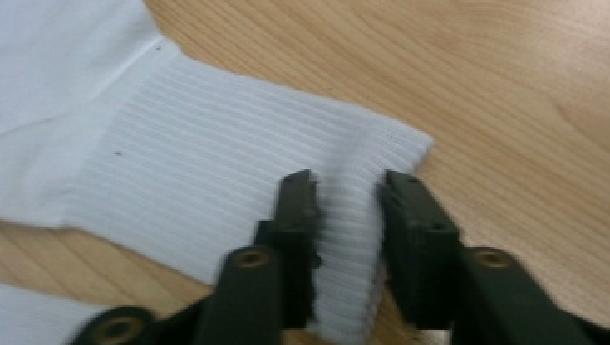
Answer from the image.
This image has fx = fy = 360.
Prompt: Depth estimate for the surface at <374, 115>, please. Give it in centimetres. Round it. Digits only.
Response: 11

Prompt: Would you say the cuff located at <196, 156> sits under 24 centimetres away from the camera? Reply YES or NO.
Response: YES

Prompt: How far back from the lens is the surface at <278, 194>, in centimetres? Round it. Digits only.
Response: 9

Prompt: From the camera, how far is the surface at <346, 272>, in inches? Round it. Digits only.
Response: 3

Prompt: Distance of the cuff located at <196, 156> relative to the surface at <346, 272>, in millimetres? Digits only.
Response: 60

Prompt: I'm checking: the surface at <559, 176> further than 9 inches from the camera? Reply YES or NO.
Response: NO

